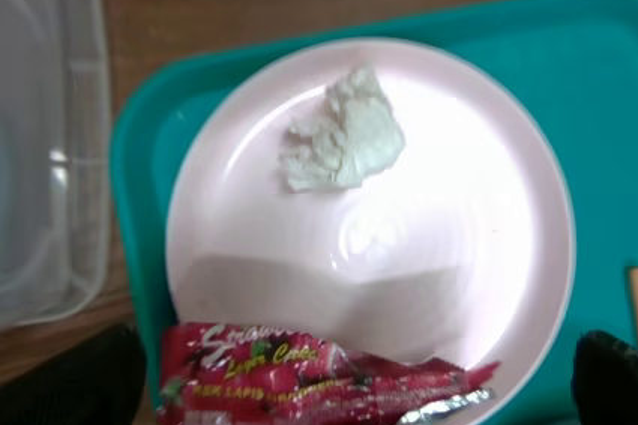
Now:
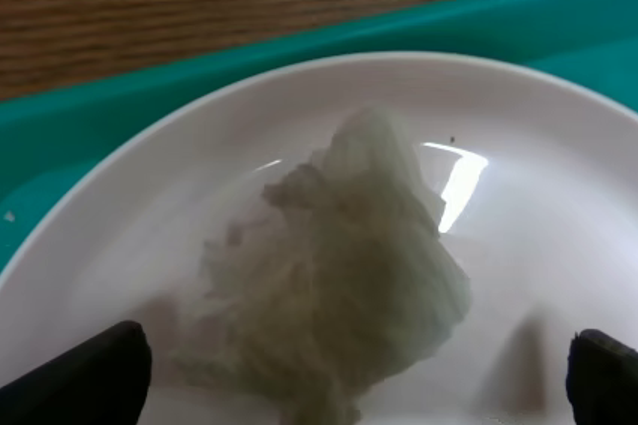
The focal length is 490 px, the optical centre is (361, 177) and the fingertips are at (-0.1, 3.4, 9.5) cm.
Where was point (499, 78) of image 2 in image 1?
[421, 52]
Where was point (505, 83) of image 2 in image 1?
[424, 54]
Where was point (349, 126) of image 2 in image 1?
[352, 73]
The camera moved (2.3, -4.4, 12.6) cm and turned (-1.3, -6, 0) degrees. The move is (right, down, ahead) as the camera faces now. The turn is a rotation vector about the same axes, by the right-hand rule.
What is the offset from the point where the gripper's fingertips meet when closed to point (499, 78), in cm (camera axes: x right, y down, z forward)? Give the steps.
Same point in image 1: (421, 52)
Lens distortion: small
Without the rotation = (421, 52) rotated by (1.3, 6, 0) degrees = (474, 38)
Disparity in y = 38 - 78 = -40 px
Pixels from centre = 38 - 177 = -139 px
Depth = (focal length * move down - pixels from centre * move ahead) / disparity = (490 * (-4.4) - (-139) * 12.6) / (-40) = (-2156 - (-1751.4)) / (-40) = -404.6 / (-40) = 10.1 cm
Right of the camera = (x - centre x) * depth / focal length = (499 - 361) * 10.1 / 490 = 2.8 cm
Down from the camera = (y - centre y) * depth / focal length = (78 - 177) * 10.1 / 490 = -2.0 cm
From the fingertips = (right, down, depth) - fingertips = (2.8, -2.0, 10.1) - (-0.1, 3.4, 9.5) = (2.9, -5.4, 0.6) cm
Between the fingers? no
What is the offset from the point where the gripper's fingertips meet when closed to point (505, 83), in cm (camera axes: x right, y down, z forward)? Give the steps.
Same point in image 1: (424, 54)
Lens distortion: small
Without the rotation = (424, 54) rotated by (1.3, 6, 0) degrees = (478, 40)
Disparity in y = 40 - 83 = -43 px
Pixels from centre = 40 - 177 = -137 px
Depth = (focal length * move down - pixels from centre * move ahead) / disparity = (490 * (-4.4) - (-137) * 12.6) / (-43) = (-2156 - (-1726.2)) / (-43) = -429.8 / (-43) = 10.0 cm
Right of the camera = (x - centre x) * depth / focal length = (505 - 361) * 10.0 / 490 = 2.9 cm
Down from the camera = (y - centre y) * depth / focal length = (83 - 177) * 10.0 / 490 = -1.9 cm
From the fingertips = (right, down, depth) - fingertips = (2.9, -1.9, 10.0) - (-0.1, 3.4, 9.5) = (3.0, -5.3, 0.5) cm
Between the fingers? no
